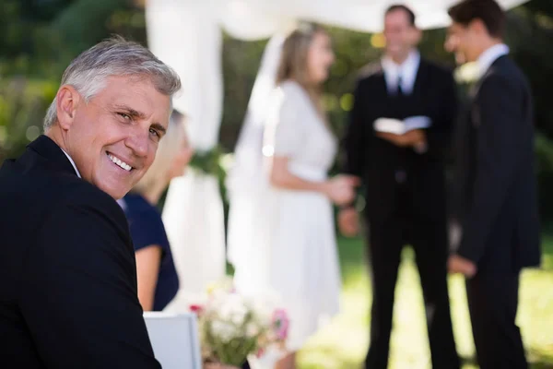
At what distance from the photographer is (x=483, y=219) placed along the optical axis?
3770mm

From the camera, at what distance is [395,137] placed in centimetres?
467

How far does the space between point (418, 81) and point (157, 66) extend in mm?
3394

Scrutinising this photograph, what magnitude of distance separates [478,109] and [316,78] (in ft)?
4.04

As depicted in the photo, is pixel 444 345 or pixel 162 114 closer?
pixel 162 114

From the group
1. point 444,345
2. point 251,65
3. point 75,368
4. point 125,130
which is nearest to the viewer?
point 75,368

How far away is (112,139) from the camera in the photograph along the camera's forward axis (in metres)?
1.72

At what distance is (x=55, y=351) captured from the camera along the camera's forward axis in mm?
1374

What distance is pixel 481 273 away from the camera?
385 cm

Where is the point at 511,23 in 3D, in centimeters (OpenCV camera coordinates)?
(404, -277, 1383)

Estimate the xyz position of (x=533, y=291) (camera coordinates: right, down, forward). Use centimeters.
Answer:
(255, 107, 797)

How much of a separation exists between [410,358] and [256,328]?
2.90 metres

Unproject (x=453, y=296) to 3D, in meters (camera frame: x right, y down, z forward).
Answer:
(1.75, 1.11, 7.93)

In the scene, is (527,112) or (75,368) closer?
(75,368)

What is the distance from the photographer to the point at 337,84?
50.5 ft

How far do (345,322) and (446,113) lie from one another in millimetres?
2489

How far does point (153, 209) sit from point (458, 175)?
1.80m

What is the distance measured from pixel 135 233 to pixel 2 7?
39.0 ft

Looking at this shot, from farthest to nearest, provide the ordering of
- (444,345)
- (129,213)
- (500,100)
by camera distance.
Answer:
1. (444,345)
2. (500,100)
3. (129,213)

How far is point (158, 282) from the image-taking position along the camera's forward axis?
9.50 ft

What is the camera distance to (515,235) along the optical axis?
3.82m

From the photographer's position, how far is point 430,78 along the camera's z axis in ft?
16.1

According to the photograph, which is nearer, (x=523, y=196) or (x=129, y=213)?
(x=129, y=213)
